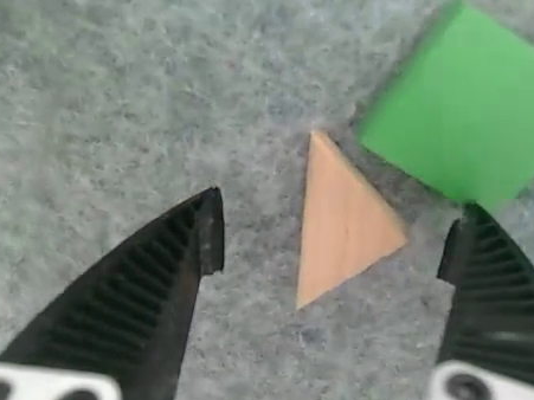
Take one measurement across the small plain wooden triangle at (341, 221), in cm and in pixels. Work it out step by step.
Actual size ≈ 2.5 cm
Endpoints: (302, 219), (405, 226)
Size in the image = √((405 − 302)² + (226 − 219)²) = 103 px
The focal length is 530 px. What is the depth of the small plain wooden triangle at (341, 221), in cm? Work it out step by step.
Depth = focal length × actual size / size in the image = 530 × 2.5 / 103 = 12.9 cm
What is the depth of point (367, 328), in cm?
14.3
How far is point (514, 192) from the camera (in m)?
0.117
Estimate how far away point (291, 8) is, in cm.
11.5
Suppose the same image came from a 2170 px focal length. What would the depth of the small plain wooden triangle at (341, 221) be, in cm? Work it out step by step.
Depth = focal length × actual size / size in the image = 2170 × 2.5 / 103 = 52.7 cm
